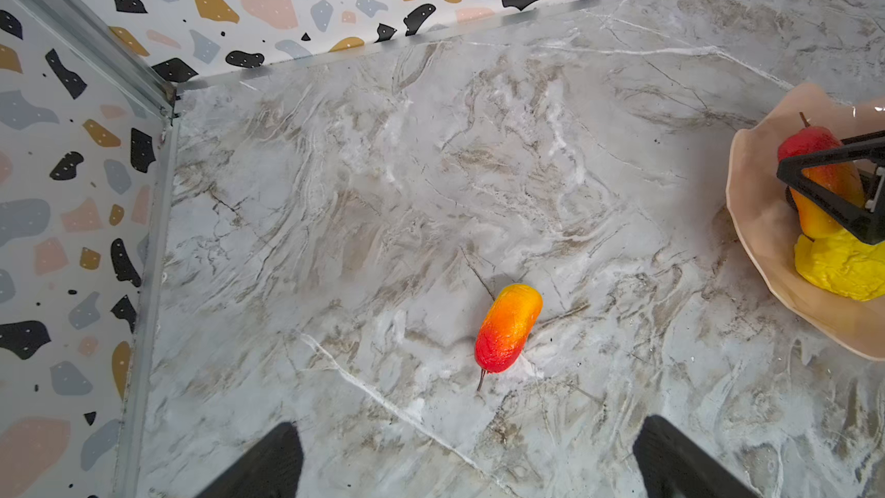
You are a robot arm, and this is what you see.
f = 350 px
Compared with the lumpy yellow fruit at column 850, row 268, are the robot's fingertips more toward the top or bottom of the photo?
Bottom
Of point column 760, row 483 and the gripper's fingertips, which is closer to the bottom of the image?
Point column 760, row 483
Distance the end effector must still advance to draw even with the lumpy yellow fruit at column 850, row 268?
0.180 m
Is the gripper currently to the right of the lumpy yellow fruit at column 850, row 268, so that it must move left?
No
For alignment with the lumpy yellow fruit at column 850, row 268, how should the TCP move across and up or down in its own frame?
Right: 0.318 m / down: 0.056 m
